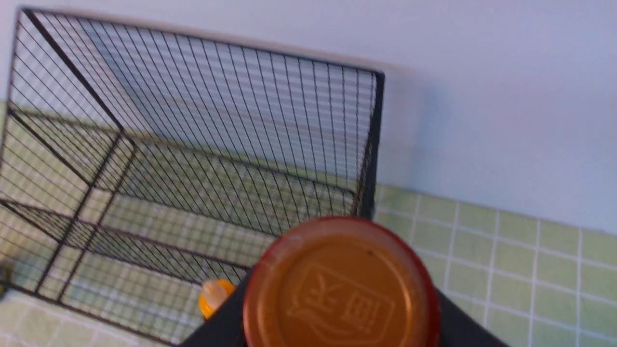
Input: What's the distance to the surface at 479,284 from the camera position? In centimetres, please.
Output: About 51.6cm
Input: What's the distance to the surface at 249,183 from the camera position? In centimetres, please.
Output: About 62.3cm
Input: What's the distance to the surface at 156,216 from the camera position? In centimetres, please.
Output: About 61.0cm
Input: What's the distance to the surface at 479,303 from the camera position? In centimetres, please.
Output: About 50.5cm
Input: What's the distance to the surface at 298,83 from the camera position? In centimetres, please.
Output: About 44.2cm
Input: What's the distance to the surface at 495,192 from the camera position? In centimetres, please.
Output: About 52.5cm
